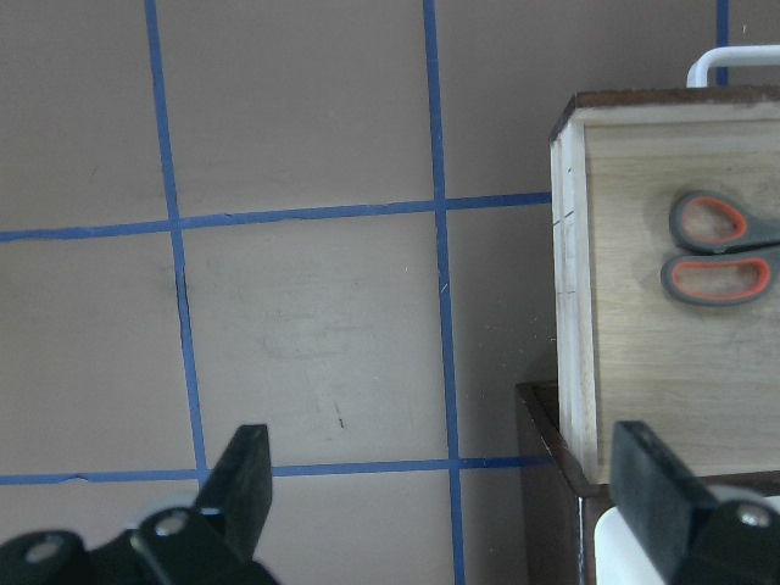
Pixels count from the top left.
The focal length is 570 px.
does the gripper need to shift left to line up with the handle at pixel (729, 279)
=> No.
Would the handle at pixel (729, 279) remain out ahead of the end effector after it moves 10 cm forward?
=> Yes.
